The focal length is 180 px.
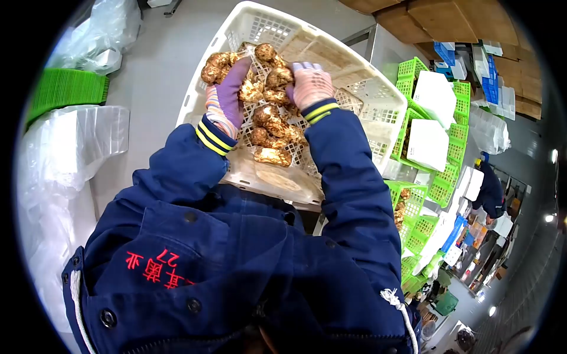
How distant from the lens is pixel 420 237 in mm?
730

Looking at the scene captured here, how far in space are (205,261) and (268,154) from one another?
330 mm

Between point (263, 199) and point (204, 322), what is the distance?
34.0 centimetres

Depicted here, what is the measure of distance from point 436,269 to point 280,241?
2200 millimetres

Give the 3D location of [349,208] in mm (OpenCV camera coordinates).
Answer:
(93, 33, 297)

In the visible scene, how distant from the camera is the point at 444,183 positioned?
0.627m

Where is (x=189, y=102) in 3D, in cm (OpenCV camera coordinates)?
(-18.0, -14.9, 24.9)

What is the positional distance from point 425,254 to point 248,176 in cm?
177.6

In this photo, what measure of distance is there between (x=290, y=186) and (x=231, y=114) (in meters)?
0.212

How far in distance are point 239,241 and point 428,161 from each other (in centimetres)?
78.1

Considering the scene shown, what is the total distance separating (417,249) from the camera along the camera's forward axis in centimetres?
74.5

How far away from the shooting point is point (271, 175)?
420mm

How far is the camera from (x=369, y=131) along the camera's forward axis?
1.607 ft

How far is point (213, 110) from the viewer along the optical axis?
227mm

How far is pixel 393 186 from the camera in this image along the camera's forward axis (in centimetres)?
53.0

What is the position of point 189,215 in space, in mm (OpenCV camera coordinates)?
(-113, 29, 171)

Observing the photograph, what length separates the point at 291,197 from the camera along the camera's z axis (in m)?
0.370

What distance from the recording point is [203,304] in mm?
101
